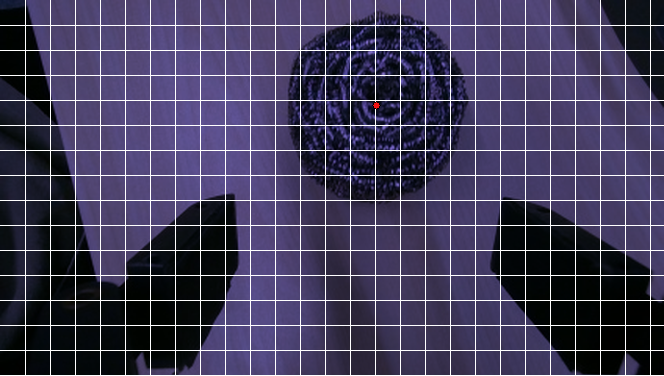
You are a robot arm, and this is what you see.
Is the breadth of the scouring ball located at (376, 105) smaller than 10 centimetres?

Yes.

